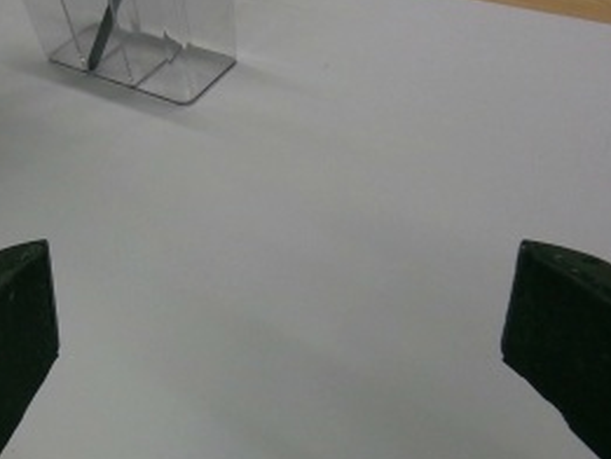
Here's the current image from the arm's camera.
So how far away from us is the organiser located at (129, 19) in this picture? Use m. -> About 0.267 m.
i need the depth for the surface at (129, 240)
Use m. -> About 0.231 m.
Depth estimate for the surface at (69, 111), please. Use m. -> About 0.295 m.
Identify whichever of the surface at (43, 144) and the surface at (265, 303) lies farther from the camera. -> The surface at (43, 144).
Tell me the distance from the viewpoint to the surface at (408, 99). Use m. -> About 0.304 m.
